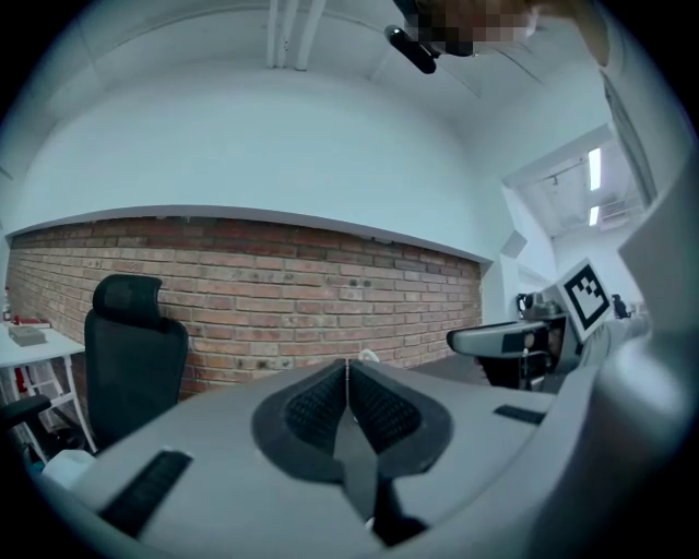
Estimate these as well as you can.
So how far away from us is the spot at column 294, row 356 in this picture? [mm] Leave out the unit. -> 612
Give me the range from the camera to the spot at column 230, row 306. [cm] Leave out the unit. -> 55.6
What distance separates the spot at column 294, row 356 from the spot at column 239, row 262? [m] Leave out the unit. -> 0.440
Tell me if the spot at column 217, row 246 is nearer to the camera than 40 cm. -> No
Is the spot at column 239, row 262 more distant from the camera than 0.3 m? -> Yes
